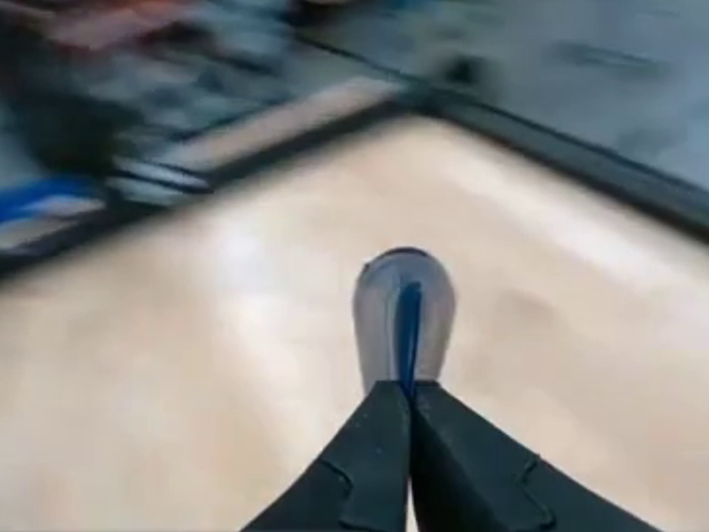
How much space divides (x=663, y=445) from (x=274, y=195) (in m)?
0.47

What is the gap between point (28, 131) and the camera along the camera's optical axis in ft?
1.88

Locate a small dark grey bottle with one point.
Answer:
[401, 319]

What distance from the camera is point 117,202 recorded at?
2.186 ft

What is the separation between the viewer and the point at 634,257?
0.43 m

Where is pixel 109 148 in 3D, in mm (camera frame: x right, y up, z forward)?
(-245, 117, 630)

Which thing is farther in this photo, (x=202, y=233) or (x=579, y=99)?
(x=579, y=99)

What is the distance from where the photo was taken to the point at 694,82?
8.657 feet

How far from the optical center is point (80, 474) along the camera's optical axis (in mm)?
387

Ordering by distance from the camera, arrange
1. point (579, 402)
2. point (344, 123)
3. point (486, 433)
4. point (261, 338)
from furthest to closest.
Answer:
1. point (344, 123)
2. point (261, 338)
3. point (579, 402)
4. point (486, 433)

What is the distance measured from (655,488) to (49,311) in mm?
522

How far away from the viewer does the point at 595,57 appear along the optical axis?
124.35 inches

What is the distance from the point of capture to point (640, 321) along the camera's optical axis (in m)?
0.38

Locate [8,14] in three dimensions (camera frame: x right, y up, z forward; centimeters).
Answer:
(-29.5, 21.4, 53.9)

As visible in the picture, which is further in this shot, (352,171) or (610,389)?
(352,171)

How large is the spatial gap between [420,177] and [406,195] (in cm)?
3.5

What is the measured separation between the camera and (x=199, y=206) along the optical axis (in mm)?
694

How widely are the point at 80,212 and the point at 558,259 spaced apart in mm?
524
